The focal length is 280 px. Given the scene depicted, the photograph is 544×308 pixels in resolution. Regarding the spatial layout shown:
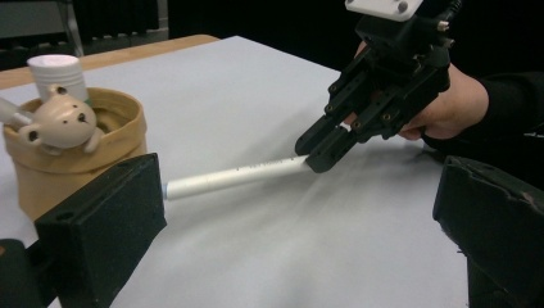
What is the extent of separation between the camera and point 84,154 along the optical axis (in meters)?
0.16

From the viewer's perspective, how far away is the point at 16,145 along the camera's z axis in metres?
0.15

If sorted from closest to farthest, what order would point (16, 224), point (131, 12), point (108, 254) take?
point (108, 254) < point (16, 224) < point (131, 12)

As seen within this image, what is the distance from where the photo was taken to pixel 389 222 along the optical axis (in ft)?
0.84

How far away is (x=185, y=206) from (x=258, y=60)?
38.8cm

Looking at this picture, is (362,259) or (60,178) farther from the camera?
(362,259)

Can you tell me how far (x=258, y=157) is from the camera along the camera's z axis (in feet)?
0.99

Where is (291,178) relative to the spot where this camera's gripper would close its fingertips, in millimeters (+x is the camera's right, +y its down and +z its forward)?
(11, 17, 169)

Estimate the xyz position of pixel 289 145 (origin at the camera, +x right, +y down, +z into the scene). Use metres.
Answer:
(0.020, -0.010, 0.329)

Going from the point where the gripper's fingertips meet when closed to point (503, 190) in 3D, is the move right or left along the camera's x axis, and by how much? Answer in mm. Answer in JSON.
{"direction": "right", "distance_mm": 45}

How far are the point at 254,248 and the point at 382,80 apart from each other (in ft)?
0.57

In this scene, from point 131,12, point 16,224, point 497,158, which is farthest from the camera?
point 131,12

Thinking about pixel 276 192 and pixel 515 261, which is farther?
pixel 276 192

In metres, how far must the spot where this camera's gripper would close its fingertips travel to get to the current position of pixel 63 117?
0.12

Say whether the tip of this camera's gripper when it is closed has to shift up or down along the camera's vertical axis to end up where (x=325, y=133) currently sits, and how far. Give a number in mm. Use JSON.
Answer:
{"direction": "up", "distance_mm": 25}

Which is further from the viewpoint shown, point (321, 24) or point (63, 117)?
point (321, 24)

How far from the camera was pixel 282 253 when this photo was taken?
21.2 centimetres

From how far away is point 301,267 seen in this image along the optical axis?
205 millimetres

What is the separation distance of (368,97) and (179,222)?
19.5 centimetres

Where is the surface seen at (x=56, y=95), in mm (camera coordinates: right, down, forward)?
(-111, -30, 142)

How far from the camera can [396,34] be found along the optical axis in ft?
0.64

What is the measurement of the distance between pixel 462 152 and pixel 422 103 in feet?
0.60

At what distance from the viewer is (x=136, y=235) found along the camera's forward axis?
2.87 inches

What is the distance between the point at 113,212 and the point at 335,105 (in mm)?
209

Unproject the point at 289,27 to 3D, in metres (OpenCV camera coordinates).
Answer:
(0.077, -0.558, 1.223)

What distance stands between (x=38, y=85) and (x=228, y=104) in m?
0.23

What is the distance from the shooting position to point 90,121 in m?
0.15
